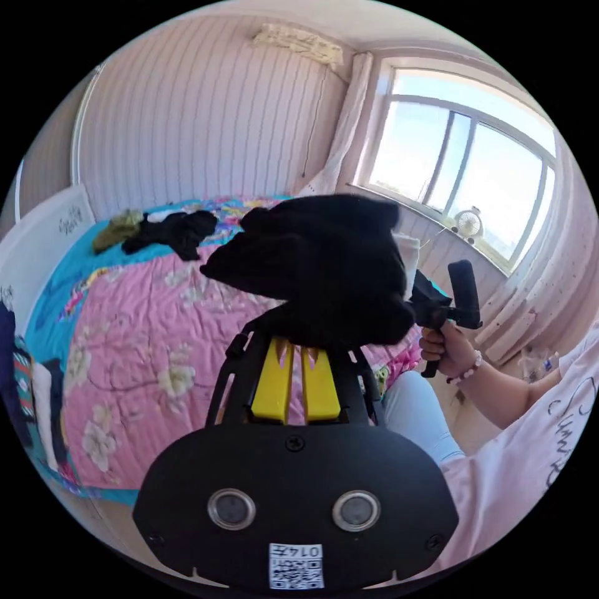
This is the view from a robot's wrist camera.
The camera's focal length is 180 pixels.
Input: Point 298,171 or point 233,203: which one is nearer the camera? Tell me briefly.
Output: Point 233,203, it seems.
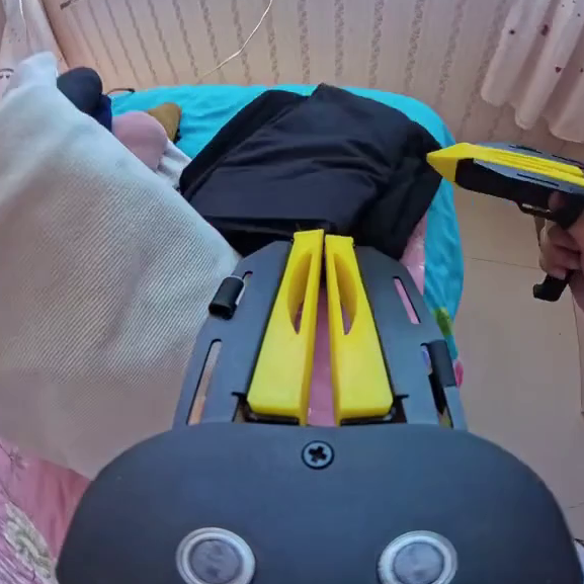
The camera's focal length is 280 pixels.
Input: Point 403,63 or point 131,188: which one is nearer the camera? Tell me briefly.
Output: Point 131,188, it seems.
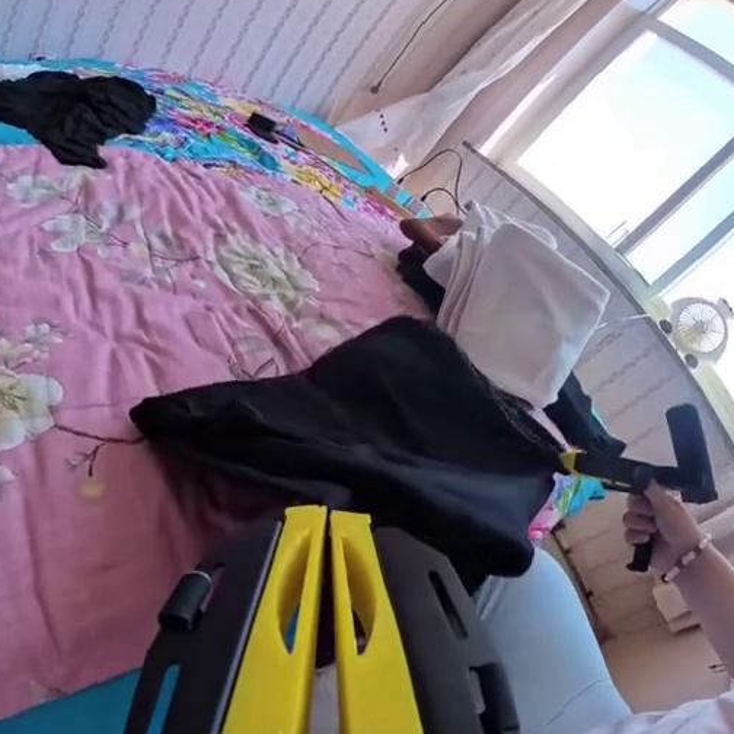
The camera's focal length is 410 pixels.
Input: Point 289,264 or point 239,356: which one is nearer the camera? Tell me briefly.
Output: Point 239,356, it seems.
